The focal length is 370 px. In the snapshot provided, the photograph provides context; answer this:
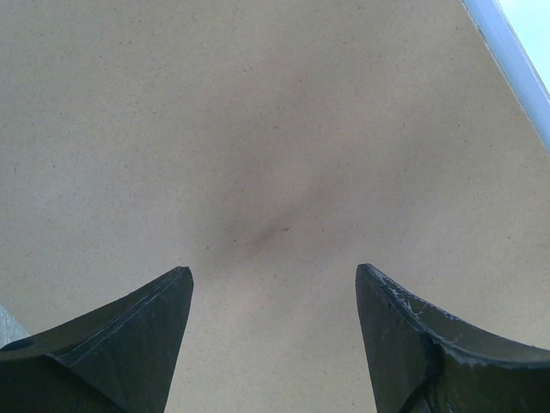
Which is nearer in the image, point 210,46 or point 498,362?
point 498,362

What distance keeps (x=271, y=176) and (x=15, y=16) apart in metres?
0.152

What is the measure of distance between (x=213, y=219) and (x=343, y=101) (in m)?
0.097

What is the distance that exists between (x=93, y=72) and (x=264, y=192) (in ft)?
0.358

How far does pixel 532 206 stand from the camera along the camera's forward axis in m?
0.214

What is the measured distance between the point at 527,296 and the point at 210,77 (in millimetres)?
230

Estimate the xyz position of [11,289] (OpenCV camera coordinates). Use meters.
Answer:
(-0.148, 0.047, 0.213)

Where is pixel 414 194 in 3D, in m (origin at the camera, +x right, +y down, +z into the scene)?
(0.081, -0.007, 0.210)

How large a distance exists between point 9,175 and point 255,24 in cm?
15.4

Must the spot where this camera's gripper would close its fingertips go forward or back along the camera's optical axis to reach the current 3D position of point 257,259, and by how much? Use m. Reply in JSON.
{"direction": "forward", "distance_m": 0.065}

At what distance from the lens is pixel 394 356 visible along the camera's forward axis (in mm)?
95

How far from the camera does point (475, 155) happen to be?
20.8 cm

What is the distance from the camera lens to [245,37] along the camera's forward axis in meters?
0.196

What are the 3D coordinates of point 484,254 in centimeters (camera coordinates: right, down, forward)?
(12.7, 2.9, 21.7)

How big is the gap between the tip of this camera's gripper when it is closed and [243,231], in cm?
6.6

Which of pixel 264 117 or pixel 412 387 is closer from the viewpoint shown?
pixel 412 387

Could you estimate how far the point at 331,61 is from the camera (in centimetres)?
19.9

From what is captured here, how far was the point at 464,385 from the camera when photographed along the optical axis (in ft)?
0.190

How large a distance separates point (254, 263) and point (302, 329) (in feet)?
0.163

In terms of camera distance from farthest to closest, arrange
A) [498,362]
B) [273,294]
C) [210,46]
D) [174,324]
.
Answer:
1. [273,294]
2. [210,46]
3. [174,324]
4. [498,362]

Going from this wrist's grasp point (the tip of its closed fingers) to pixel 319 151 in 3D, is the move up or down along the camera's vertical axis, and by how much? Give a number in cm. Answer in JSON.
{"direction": "up", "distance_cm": 5.7}

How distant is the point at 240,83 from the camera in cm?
19.9

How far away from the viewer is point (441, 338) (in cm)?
7.4

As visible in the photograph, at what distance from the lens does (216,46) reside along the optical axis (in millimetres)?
197

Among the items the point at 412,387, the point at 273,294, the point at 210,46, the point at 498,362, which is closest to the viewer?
the point at 498,362

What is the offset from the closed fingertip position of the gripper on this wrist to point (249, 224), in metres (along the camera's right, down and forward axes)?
(-0.014, -0.016, 0.062)
